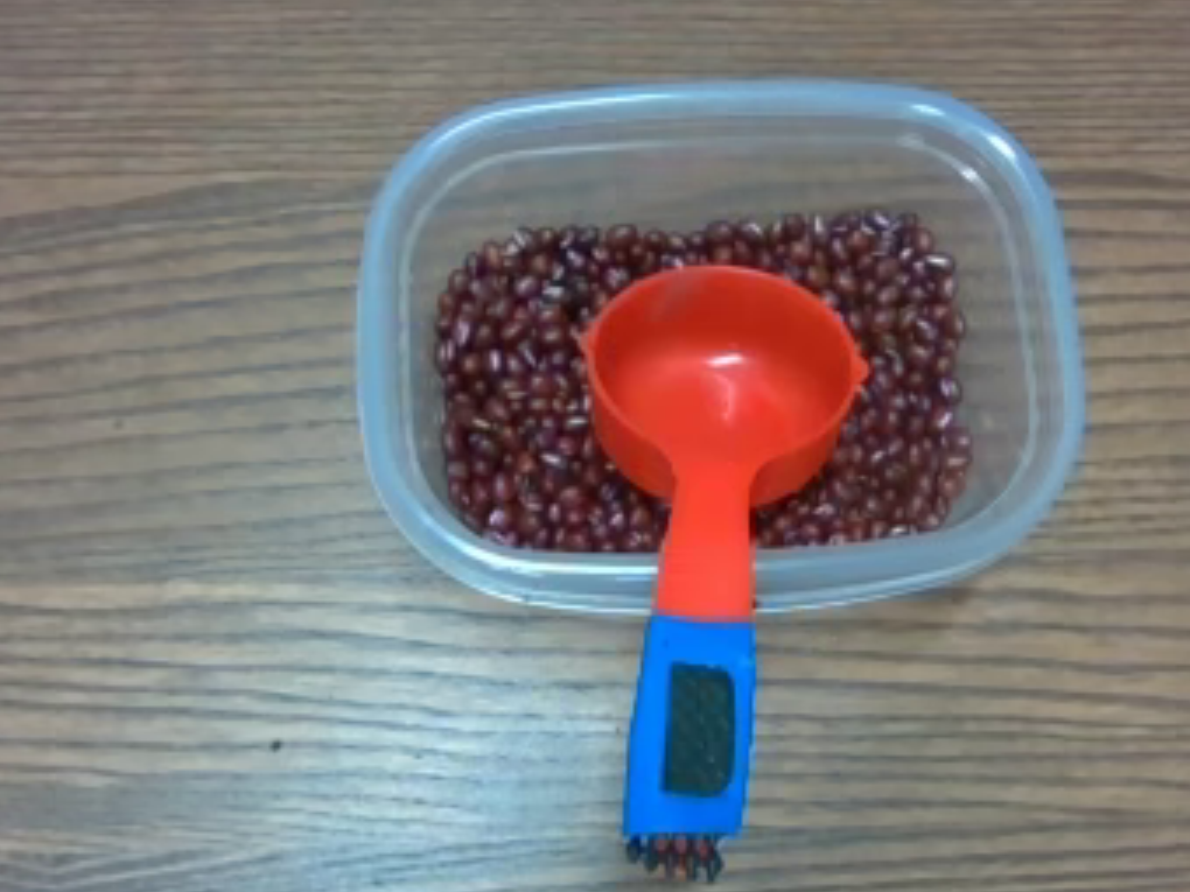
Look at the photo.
Input: Is the width of the blue handle under 1 cm?
Options: No | Yes
Output: No
Input: Imagine sliding the blue handle at (691,708) to where the orange scoop at (722,351) is: how far left/right, up/down and forward/back does it go, by the camera's axes?
Options: right by 1.4 cm, down by 8.6 cm, forward by 7.7 cm | right by 1.4 cm, up by 8.6 cm, forward by 7.7 cm
Output: right by 1.4 cm, up by 8.6 cm, forward by 7.7 cm
Input: vertically in the picture, does the bowl at (680,155) go down or up to reach the blue handle?
Options: up | down
Output: down
